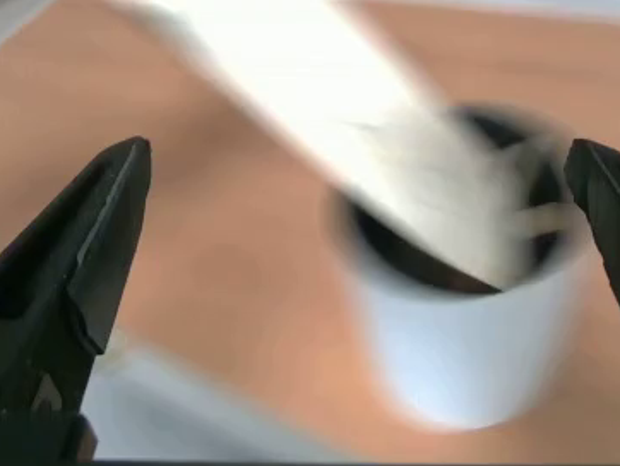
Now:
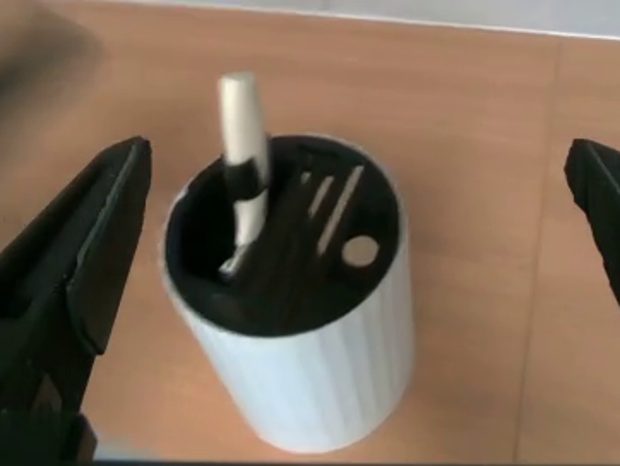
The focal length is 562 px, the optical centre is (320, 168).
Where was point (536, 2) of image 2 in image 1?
out of view
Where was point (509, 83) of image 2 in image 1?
out of view
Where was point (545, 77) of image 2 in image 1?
out of view
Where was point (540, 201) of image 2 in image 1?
out of view
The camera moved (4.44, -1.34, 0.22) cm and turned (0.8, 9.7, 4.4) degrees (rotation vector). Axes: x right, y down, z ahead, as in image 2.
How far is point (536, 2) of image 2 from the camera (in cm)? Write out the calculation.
Match in image 1: out of view, so can't triangulate
Depth by eye ~ 61.7 cm
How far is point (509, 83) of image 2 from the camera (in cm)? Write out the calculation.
Match in image 1: out of view, so can't triangulate
Depth by eye ~ 63.4 cm
